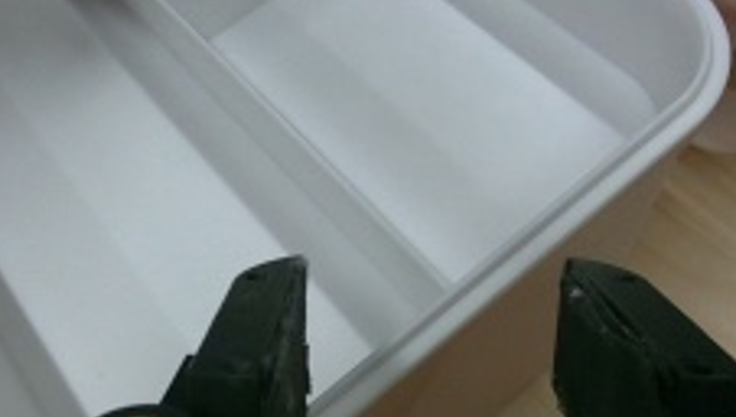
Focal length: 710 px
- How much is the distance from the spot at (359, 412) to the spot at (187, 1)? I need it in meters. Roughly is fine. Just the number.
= 0.12
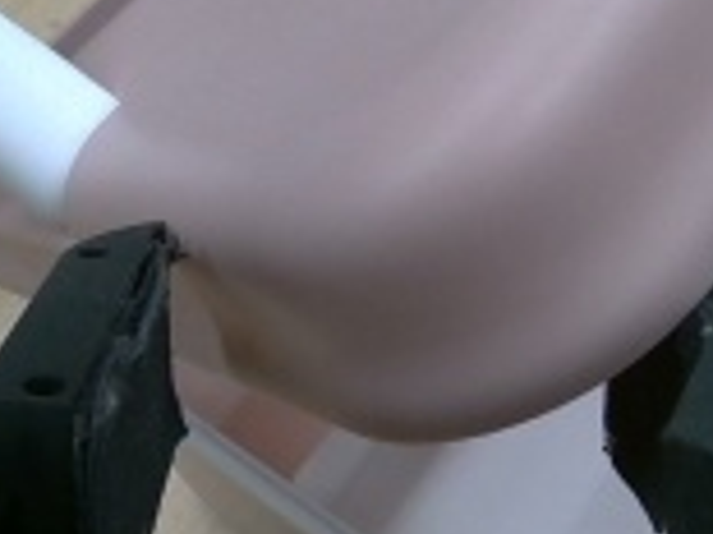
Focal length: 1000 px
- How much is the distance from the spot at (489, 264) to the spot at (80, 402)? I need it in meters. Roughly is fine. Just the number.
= 0.04
